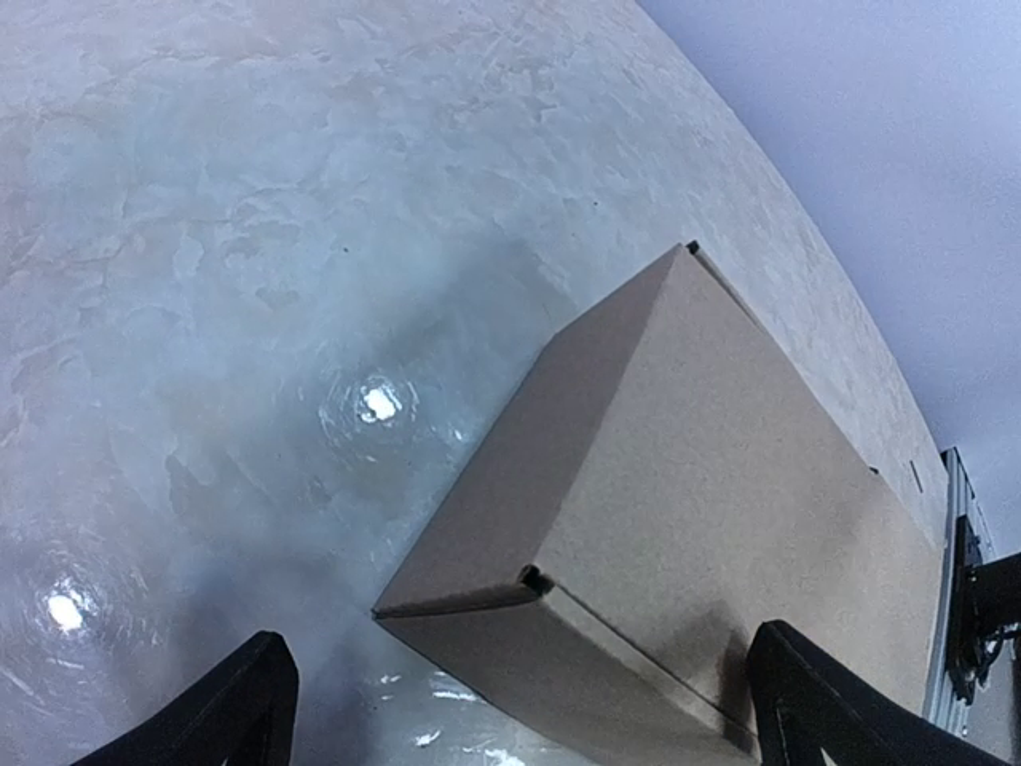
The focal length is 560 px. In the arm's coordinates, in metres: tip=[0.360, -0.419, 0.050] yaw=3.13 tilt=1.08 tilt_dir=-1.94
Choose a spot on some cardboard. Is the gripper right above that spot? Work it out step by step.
Cardboard: at (664, 495)
Spot straight below the gripper: (519, 662)
Error right in the picture ≈ 0.016 m
Error up in the picture ≈ 0.028 m
Picture right, in the arm's axes = (cos(yaw), sin(yaw)) = (cos(3.13), sin(3.13)) = (-1.000, 0.012)
Picture up, in the arm's axes = (-sin(yaw), cos(yaw)) = (-0.012, -1.000)
Move = error right × picture right + error up × picture up = 0.016 × (-1.000, 0.012) + 0.028 × (-0.012, -1.000) = (-0.016, -0.028) m
Goal = tip + move = (0.360, -0.419) + (-0.016, -0.028) = (0.344, -0.447) m
Distance to move = √((-0.016)² + (-0.028)²) = 0.032 m
Lined up (within 0.02 m)? 0.032 ≥ 0.02, so no
